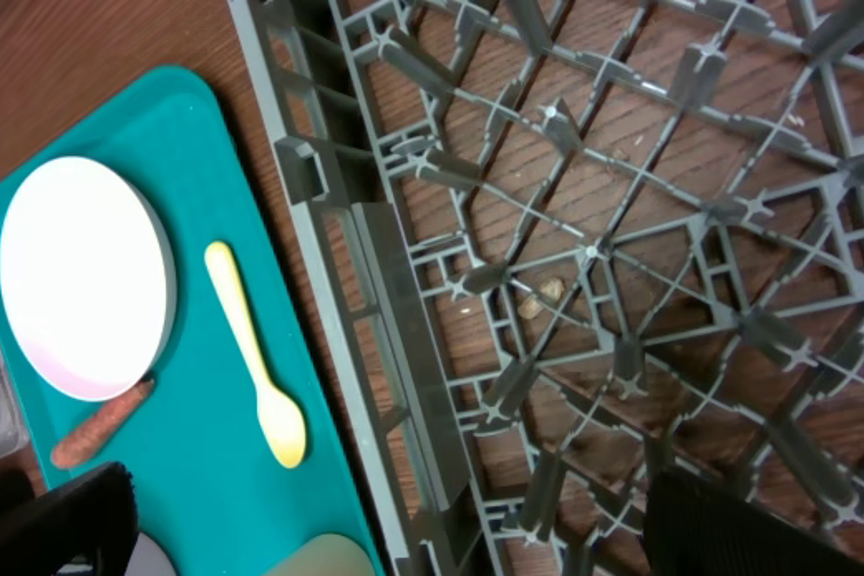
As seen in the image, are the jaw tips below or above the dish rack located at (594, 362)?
below
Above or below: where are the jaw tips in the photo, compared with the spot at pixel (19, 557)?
above
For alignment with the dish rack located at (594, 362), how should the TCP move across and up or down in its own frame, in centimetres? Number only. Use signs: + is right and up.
11, -8
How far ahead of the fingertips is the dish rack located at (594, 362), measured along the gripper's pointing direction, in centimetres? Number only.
17
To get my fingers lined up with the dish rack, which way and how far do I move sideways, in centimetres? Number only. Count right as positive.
11
